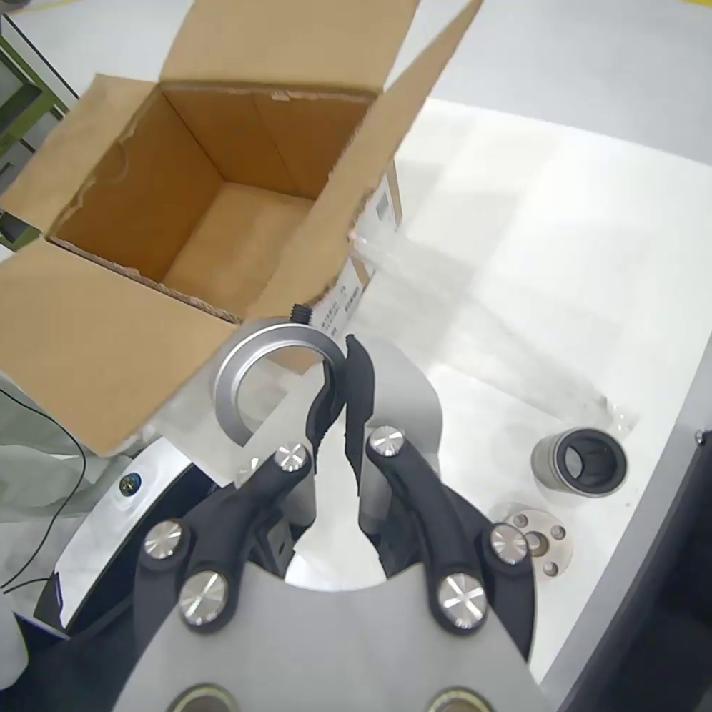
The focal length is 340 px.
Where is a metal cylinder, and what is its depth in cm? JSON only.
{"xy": [582, 460], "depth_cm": 29.5}
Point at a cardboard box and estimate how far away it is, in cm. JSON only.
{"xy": [198, 203], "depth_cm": 48.5}
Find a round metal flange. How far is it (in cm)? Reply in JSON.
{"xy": [259, 339], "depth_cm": 12.3}
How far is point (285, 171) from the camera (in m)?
0.433
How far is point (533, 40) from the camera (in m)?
1.274
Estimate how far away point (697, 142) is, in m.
0.986
